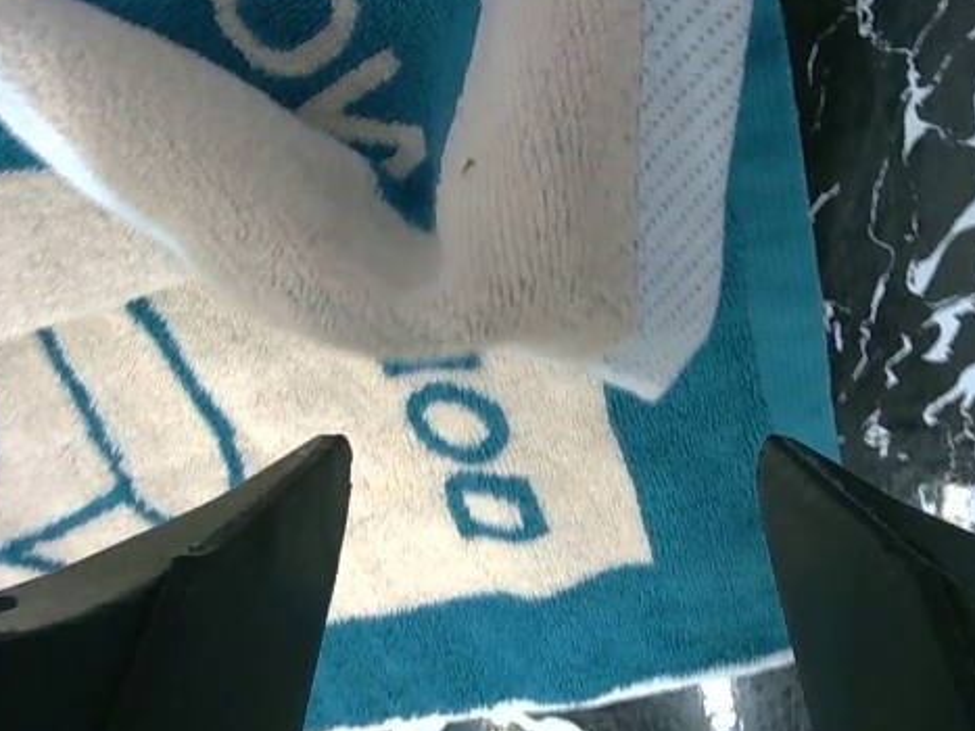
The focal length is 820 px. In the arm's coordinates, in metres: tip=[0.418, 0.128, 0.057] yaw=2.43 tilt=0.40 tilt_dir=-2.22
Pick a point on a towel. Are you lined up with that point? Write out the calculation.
Towel: at (408, 161)
Where the gripper would land: (559, 342)
Offset right in the picture ~ -0.029 m
Offset up in the picture ~ 0.045 m
Picture right, in the arm's axes = (cos(yaw), sin(yaw)) = (cos(2.43), sin(2.43)) = (-0.757, 0.653)
Picture up, in the arm's axes = (-sin(yaw), cos(yaw)) = (-0.653, -0.757)
Move = offset right * picture right + offset up * picture up = -0.029 * (-0.757, 0.653) + 0.045 * (-0.653, -0.757) = (-0.007, -0.053) m
Goal = tip + move = (0.418, 0.128) + (-0.007, -0.053) = (0.411, 0.075) m
Length of the move = sqrt((-0.007)**2 + (-0.053)**2) = 0.053 m
Lined up (within 0.02 m)? 0.053 >= 0.02, so no
